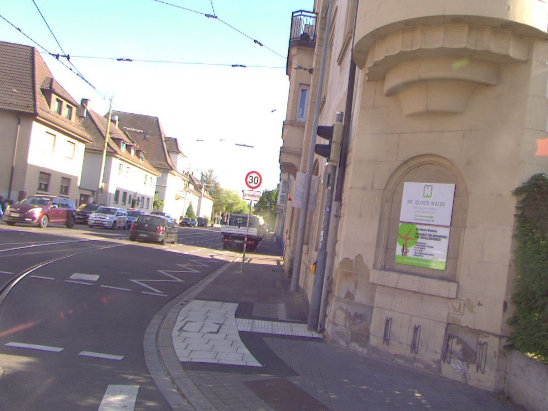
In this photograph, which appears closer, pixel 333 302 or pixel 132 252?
pixel 333 302

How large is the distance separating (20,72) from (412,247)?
127 feet

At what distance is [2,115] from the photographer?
34.5 meters

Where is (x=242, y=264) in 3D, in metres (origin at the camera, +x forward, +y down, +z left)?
(18.61, 2.28, 1.20)

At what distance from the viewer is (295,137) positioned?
53.1 feet

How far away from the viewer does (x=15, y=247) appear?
13958mm

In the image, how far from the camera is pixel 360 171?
634cm

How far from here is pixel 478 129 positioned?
525cm

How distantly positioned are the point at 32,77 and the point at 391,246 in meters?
37.7

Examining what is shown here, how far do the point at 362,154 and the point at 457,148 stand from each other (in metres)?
1.36

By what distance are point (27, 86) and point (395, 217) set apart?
36734 mm

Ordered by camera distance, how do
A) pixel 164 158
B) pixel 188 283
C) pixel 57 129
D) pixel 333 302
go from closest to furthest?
pixel 333 302 → pixel 188 283 → pixel 57 129 → pixel 164 158

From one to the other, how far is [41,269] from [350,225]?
7.37 m

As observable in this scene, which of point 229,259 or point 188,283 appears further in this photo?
point 229,259

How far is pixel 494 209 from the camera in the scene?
503 cm

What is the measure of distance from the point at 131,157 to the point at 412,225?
54268 mm

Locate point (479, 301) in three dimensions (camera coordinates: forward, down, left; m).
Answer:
(4.99, 1.04, -2.32)

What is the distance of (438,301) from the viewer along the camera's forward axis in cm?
536

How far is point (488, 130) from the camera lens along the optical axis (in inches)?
204

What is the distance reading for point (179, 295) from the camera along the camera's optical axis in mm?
9428

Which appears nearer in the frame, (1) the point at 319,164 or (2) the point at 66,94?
(1) the point at 319,164

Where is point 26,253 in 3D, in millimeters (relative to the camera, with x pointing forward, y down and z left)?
(12948, 1234, 6538)

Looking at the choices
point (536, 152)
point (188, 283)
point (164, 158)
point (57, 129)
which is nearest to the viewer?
point (536, 152)
